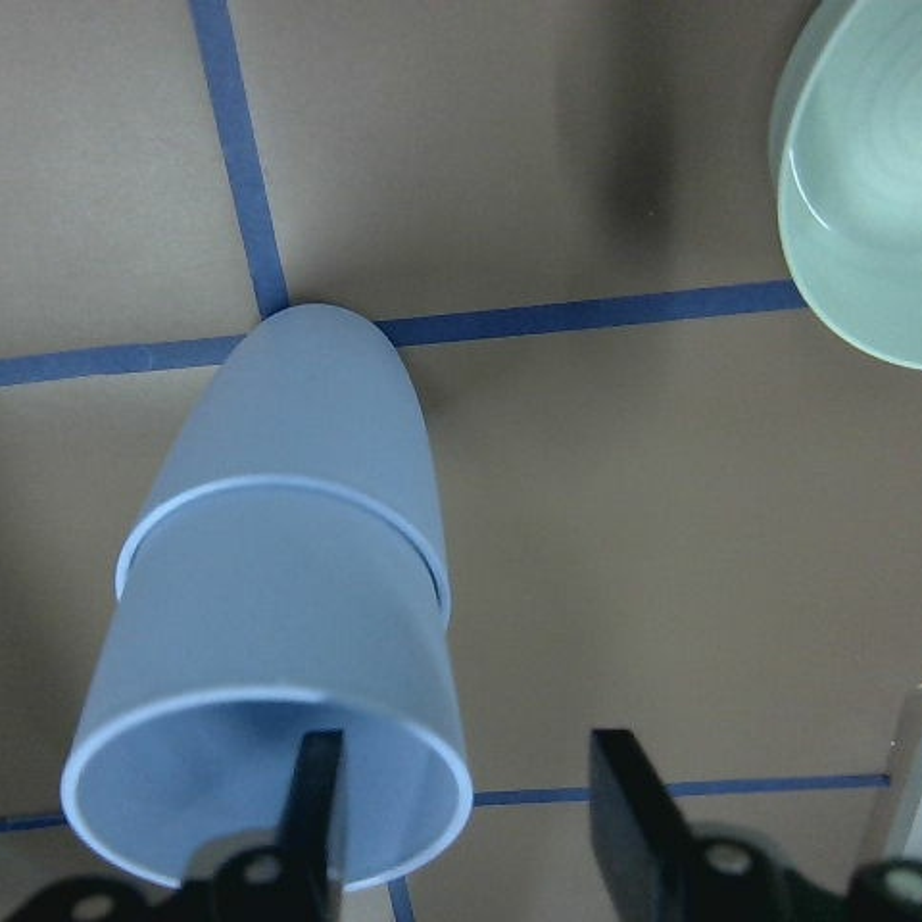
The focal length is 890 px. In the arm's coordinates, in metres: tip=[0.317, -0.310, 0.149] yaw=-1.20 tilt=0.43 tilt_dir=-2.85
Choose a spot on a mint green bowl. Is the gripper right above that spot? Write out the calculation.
Mint green bowl: pixel (890, 135)
Going straight down, the gripper lands at: (466, 767)
Offset right in the image ≈ 0.120 m
Offset up in the image ≈ 0.080 m
Image right, in the arm's axes = (cos(yaw), sin(yaw)) = (cos(-1.20), sin(-1.20)) = (0.362, -0.932)
Image up, in the arm's axes = (-sin(yaw), cos(yaw)) = (0.932, 0.362)
Move = offset right · image right + offset up · image up = 0.120 · (0.362, -0.932) + 0.080 · (0.932, 0.362) = (0.118, -0.083) m
Target = tip + move = (0.317, -0.310) + (0.118, -0.083) = (0.435, -0.393) m
Length of the move = √(0.118² + (-0.083)²) = 0.144 m
Lined up (within 0.02 m)? 0.144 ≥ 0.02, so no
